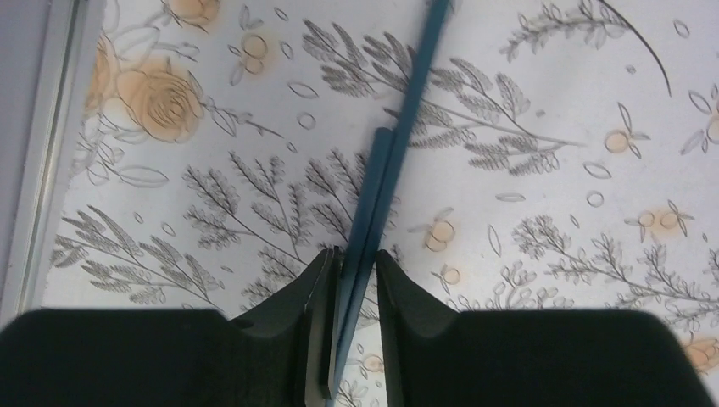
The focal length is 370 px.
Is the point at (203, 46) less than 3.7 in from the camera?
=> No.
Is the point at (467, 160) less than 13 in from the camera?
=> Yes.
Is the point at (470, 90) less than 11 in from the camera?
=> Yes.
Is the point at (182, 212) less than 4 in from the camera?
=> No.
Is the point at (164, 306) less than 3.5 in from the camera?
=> No.
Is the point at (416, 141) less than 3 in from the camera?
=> No.
